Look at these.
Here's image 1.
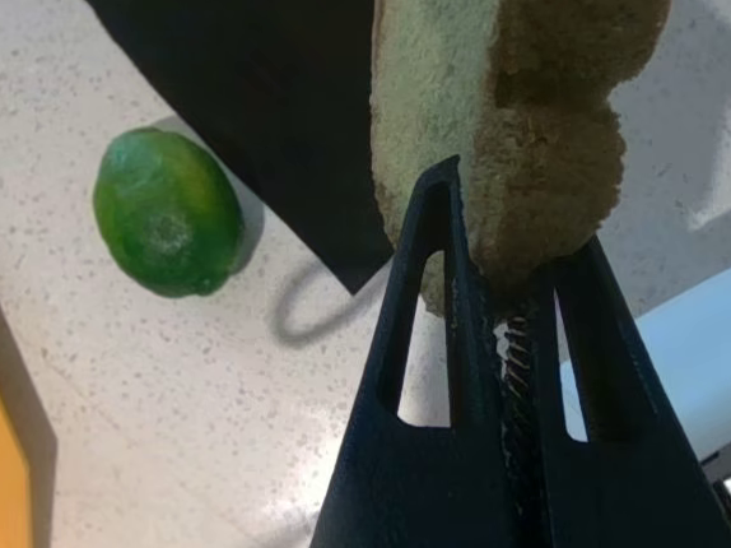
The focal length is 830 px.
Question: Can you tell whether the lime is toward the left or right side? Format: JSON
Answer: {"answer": "left"}

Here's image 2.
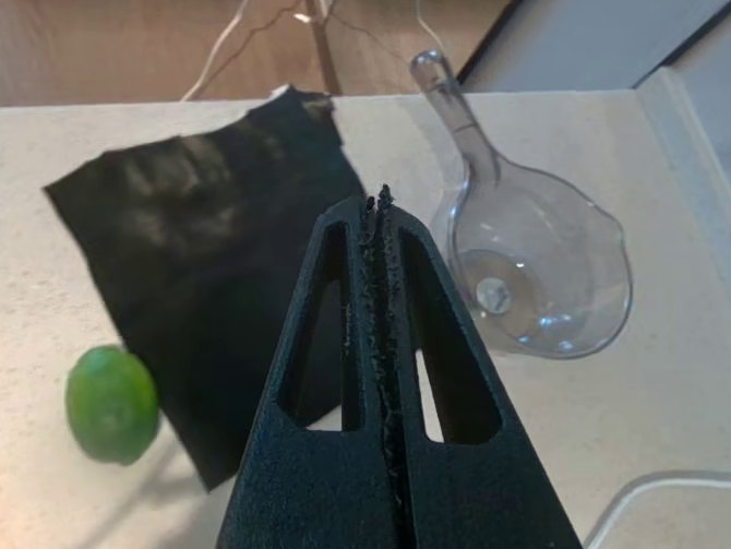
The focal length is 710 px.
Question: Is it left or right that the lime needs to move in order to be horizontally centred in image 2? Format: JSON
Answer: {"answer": "right"}

